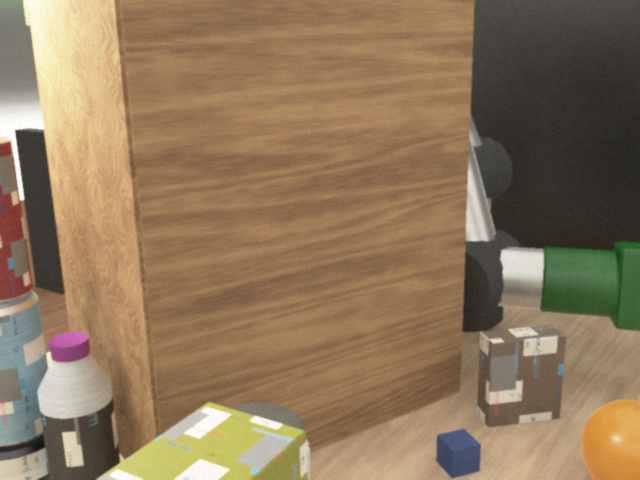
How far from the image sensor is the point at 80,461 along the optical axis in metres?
0.563

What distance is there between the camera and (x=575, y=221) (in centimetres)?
112.0

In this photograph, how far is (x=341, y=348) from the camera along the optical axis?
0.632 meters

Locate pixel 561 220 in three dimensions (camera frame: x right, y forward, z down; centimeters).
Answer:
(38.6, 113.3, -3.1)

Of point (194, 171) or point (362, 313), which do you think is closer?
point (194, 171)

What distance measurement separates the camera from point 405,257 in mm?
653

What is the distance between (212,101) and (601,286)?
44.4 cm

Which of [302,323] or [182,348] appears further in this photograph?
[302,323]

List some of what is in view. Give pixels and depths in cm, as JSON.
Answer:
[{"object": "cube", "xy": [458, 453], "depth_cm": 59.2}, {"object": "bottle", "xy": [77, 412], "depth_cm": 55.2}]

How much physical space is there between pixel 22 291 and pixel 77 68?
18.7 centimetres

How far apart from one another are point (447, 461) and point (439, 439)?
1.9 centimetres

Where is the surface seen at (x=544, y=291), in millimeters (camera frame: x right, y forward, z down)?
(233, 735, 53)

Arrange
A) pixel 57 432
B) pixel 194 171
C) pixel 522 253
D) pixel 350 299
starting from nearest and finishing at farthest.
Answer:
pixel 194 171 < pixel 57 432 < pixel 350 299 < pixel 522 253

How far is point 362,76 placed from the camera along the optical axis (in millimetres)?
581

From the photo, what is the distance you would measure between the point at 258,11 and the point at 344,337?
286 millimetres

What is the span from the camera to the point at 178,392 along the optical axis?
546 millimetres

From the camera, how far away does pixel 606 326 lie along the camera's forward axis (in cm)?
89.8

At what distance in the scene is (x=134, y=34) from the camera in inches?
18.41
